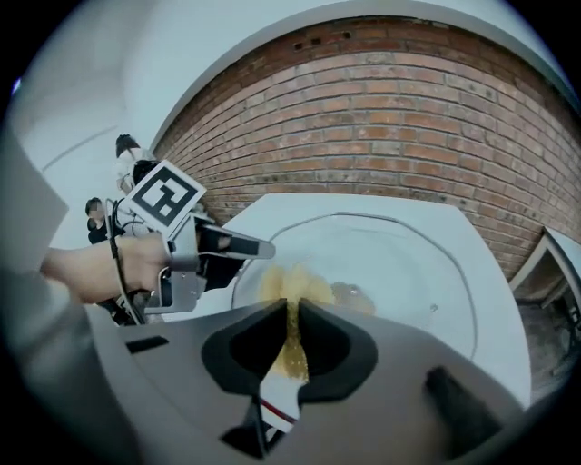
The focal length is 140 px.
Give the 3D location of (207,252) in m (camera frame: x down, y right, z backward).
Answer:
(0.026, -0.105, -0.155)

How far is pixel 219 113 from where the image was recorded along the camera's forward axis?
0.632 m

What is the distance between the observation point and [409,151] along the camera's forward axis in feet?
1.270

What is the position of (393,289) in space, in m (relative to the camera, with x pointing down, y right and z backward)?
(0.098, 0.175, -0.196)

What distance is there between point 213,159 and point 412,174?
4.001 feet

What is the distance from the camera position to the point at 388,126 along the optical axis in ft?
1.236

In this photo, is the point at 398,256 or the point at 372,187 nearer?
the point at 398,256

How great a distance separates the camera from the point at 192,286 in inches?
5.01

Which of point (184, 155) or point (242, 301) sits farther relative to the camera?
point (184, 155)

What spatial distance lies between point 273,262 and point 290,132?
23.24 inches

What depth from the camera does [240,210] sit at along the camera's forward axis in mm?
1090

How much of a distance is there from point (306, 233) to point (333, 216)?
111 millimetres

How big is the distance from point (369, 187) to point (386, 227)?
0.313 metres

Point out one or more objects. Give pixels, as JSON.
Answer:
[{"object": "brick wall", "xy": [408, 110]}, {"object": "glass lid", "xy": [399, 264]}]

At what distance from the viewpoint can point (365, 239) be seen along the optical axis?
0.989ft

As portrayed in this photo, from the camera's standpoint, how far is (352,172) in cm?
54.6

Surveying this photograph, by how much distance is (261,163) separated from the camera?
0.736 m

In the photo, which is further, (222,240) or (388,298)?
(388,298)
